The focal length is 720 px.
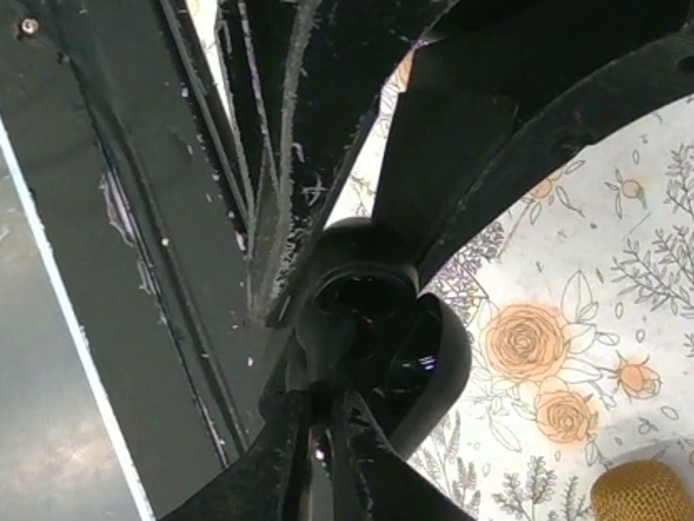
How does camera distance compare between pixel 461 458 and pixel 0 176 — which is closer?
pixel 461 458

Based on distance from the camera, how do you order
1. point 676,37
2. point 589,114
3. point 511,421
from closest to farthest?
point 676,37 < point 589,114 < point 511,421

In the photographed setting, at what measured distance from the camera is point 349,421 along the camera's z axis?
0.386 ft

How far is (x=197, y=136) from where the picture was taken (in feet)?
1.326

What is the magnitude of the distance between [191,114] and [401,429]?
0.290 metres

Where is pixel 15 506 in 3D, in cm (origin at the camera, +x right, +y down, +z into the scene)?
(-21.9, 16.3, 45.8)

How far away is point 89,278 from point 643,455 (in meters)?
0.320

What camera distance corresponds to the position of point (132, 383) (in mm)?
423

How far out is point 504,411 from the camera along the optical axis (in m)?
0.366

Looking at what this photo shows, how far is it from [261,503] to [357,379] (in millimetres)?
73

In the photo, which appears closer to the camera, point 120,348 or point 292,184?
point 292,184

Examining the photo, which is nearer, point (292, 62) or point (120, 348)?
point (292, 62)

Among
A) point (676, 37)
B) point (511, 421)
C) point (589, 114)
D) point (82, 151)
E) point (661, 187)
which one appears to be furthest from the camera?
point (82, 151)

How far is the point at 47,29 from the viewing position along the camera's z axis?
42.3 cm

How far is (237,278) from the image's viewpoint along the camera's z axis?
0.404 metres

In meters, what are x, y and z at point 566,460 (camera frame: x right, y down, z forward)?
(0.110, 0.100, 0.359)

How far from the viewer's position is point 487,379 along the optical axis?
1.206 ft

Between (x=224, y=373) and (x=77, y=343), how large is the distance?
99 millimetres

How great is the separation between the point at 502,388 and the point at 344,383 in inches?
8.96

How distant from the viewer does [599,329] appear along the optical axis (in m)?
0.350

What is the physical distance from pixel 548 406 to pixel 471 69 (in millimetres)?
244

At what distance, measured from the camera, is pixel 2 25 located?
43.2 cm

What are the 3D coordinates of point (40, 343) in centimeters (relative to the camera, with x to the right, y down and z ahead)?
(-19.2, 5.2, 44.2)
